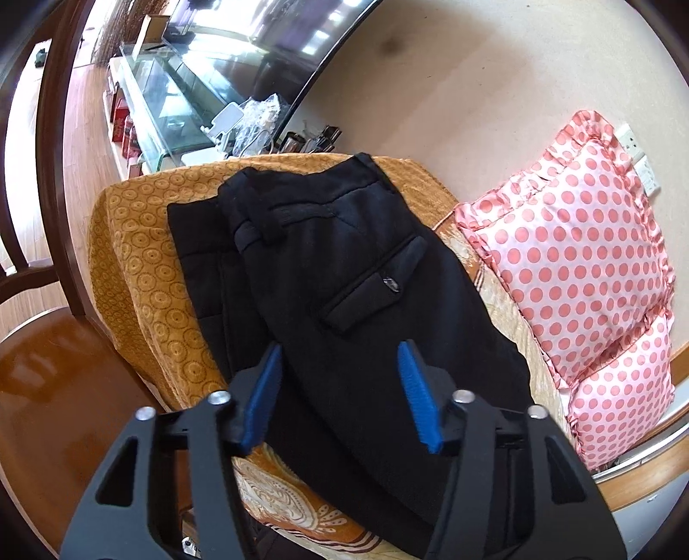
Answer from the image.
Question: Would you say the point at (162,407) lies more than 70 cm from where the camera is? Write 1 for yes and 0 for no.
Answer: 0

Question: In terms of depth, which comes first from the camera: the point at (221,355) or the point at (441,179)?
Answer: The point at (221,355) is in front.

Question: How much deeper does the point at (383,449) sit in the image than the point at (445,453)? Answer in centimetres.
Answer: 5.2 cm behind.

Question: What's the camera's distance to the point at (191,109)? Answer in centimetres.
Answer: I'd estimate 61.1 cm.

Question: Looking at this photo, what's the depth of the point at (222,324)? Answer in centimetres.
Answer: The depth is 11.3 cm.

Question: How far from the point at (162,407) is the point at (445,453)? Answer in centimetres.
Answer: They're about 43.6 cm apart.

